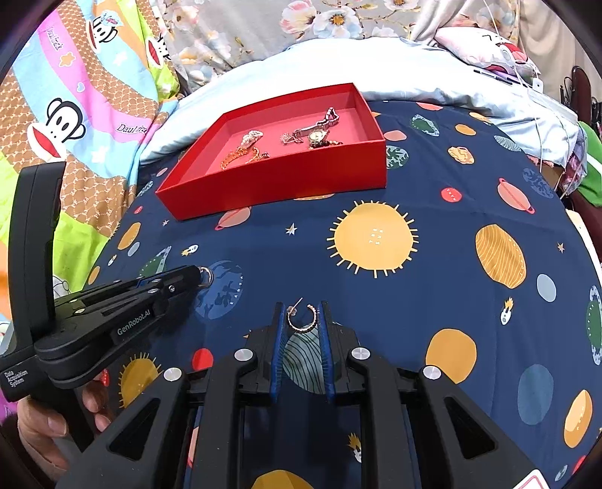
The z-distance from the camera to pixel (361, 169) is 7.3 inches.
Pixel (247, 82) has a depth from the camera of 23.1 inches.
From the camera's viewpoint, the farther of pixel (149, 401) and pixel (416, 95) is pixel (416, 95).
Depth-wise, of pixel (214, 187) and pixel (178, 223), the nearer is pixel (214, 187).
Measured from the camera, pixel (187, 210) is 9.3 inches away.
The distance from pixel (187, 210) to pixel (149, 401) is 8.9 inches.
